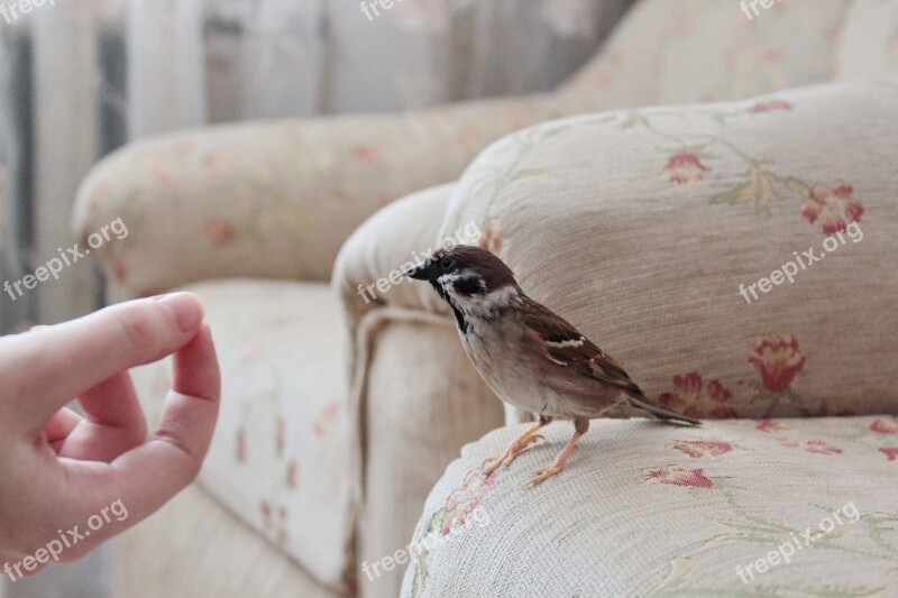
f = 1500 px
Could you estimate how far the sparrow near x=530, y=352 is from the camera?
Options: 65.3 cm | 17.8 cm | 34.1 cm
65.3 cm
